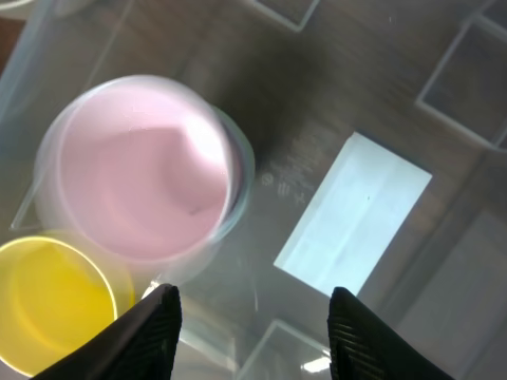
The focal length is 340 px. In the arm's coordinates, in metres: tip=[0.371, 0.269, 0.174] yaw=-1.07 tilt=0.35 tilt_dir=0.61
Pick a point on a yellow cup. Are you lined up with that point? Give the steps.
Yellow cup: at (50, 297)
Going straight down, the gripper lands at: (260, 214)
Offset right in the picture ≈ -0.132 m
Offset up in the picture ≈ -0.046 m
Picture right, in the arm's axes = (cos(yaw), sin(yaw)) = (cos(-1.07), sin(-1.07)) = (0.480, -0.877)
Picture up, in the arm's axes = (-sin(yaw), cos(yaw)) = (0.877, 0.480)
Move = offset right * picture right + offset up * picture up = -0.132 * (0.480, -0.877) + (-0.046) * (0.877, 0.480) = (-0.104, 0.094) m
Goal = tip + move = (0.371, 0.269) + (-0.104, 0.094) = (0.267, 0.363) m
Length of the move = sqrt((-0.104)^2 + 0.094^2) = 0.140 m
Lined up (within 0.02 m)? 0.140 >= 0.02, so no
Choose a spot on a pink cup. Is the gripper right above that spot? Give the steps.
Pink cup: at (134, 159)
Going straight down, the gripper lands at: (260, 214)
Offset right in the picture ≈ -0.057 m
Offset up in the picture ≈ 0.042 m
Picture right, in the arm's axes = (cos(yaw), sin(yaw)) = (cos(-1.07), sin(-1.07)) = (0.480, -0.877)
Picture up, in the arm's axes = (-sin(yaw), cos(yaw)) = (0.877, 0.480)
Move = offset right * picture right + offset up * picture up = -0.057 * (0.480, -0.877) + 0.042 * (0.877, 0.480) = (0.009, 0.070) m
Goal = tip + move = (0.371, 0.269) + (0.009, 0.070) = (0.380, 0.339) m
Length of the move = sqrt(0.009^2 + 0.070^2) = 0.071 m
Lined up (within 0.02 m)? 0.071 >= 0.02, so no
